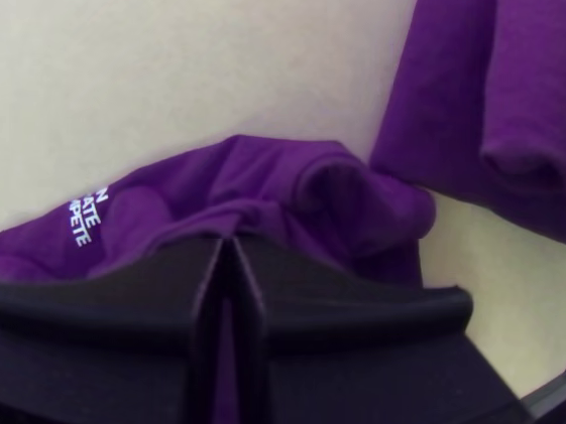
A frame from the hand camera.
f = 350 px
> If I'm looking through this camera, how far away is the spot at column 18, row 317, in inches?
1.4 in
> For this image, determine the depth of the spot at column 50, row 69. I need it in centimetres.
15.0 cm
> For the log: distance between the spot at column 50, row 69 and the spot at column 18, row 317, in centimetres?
17.6 cm
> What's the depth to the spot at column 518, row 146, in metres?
0.080 m
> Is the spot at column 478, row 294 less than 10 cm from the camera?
No
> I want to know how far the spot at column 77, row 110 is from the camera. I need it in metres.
0.153 m
